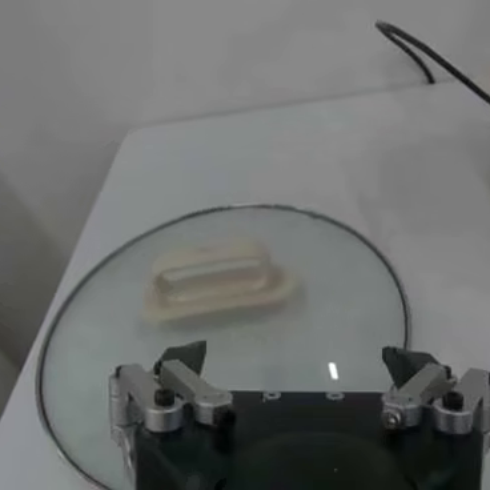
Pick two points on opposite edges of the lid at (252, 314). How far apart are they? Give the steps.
Real span ≈ 26.7 cm
Opposite edges: (38, 394), (387, 265)
Span in pixels = √((387 - 38)² + (394 - 265)²) = 372 px
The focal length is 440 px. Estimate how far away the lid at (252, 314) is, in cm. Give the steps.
Distance = focal length · real span / span in pixels = 440 · 26.7 / 372 = 31.6 cm
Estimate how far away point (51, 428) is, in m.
0.27
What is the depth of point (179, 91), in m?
0.59
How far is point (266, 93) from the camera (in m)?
0.60
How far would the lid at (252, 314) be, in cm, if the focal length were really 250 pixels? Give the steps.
Distance = focal length · real span / span in pixels = 250 · 26.7 / 372 = 17.9 cm
